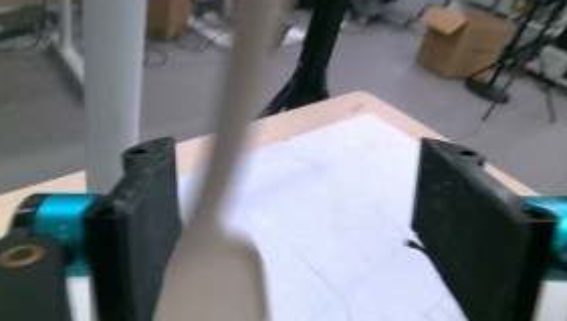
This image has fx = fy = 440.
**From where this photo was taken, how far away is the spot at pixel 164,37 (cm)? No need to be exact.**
228 cm.

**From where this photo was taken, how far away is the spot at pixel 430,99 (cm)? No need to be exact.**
254 cm.

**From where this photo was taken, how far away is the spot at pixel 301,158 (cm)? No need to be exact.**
56 cm.

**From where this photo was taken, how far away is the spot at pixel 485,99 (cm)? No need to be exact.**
274 cm.

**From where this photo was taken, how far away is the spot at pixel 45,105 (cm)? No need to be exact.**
158 cm.

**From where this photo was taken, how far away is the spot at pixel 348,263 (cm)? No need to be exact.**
43 cm.

